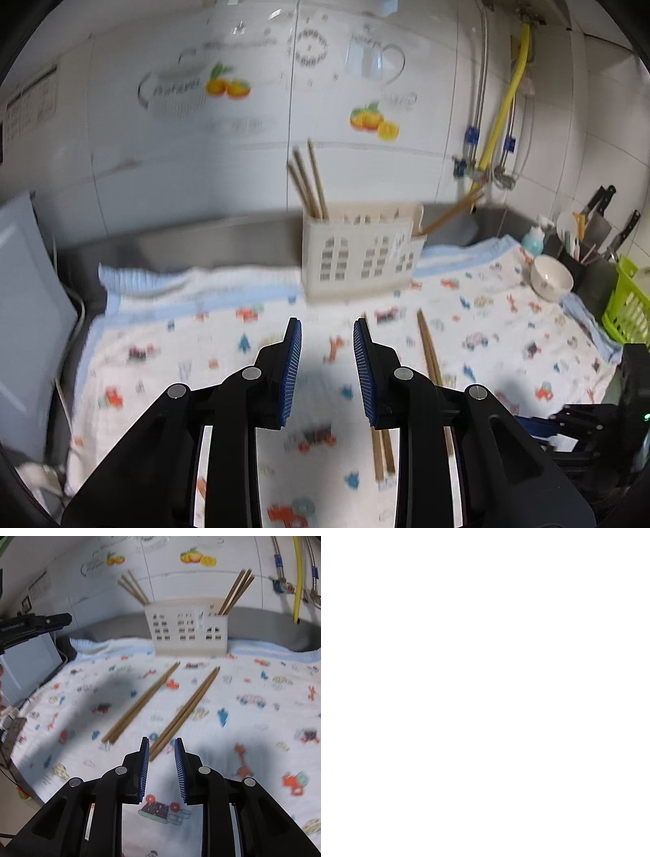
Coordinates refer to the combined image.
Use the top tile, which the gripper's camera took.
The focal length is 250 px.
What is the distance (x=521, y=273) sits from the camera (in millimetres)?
496

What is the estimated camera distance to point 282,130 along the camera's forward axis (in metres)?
0.336

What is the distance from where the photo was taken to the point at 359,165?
0.413 meters

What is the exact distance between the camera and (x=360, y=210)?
381 millimetres

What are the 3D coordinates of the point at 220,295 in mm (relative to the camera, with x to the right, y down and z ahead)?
(-169, 53, 374)

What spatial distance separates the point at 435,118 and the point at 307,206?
345mm

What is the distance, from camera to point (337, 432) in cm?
22.1

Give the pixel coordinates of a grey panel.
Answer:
(28, 309)

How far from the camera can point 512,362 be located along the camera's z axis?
0.289 metres

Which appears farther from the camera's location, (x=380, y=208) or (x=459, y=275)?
(x=459, y=275)

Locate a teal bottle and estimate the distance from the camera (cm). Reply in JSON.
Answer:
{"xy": [535, 239], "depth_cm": 48.0}

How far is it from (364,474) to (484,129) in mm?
678

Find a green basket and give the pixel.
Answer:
(628, 309)

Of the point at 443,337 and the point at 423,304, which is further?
the point at 423,304

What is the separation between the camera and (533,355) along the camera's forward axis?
0.970 ft

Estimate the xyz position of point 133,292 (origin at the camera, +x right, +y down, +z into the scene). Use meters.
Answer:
(-0.310, 0.048, 0.312)

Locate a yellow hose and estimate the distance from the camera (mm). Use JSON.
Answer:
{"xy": [504, 110], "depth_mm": 366}

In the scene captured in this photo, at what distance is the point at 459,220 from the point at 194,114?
0.588m

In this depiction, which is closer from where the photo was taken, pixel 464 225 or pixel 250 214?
pixel 250 214

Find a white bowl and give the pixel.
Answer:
[550,279]

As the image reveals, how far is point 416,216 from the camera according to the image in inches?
15.54

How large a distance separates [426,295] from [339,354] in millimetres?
204
